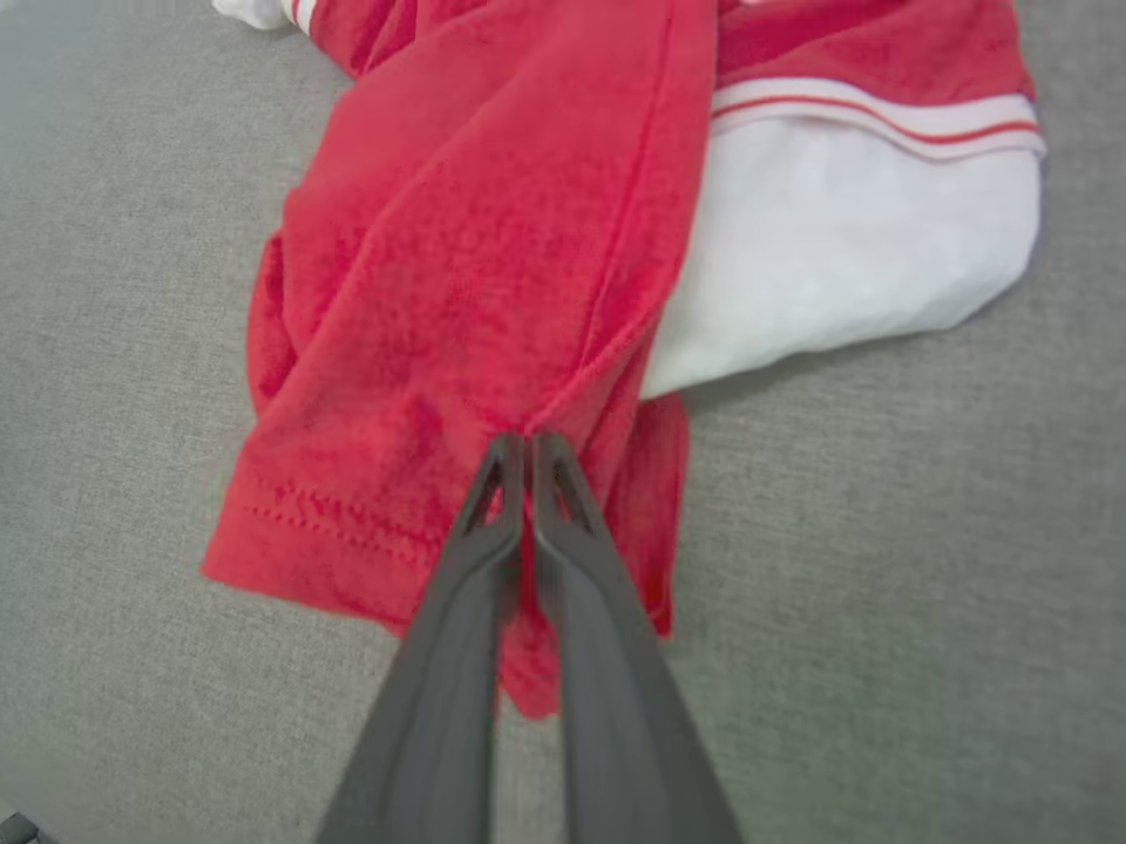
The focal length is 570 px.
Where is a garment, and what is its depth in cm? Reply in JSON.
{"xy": [480, 259], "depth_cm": 11.8}
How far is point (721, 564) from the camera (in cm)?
13.2
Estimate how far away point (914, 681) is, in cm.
11.5
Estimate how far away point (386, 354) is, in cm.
12.2
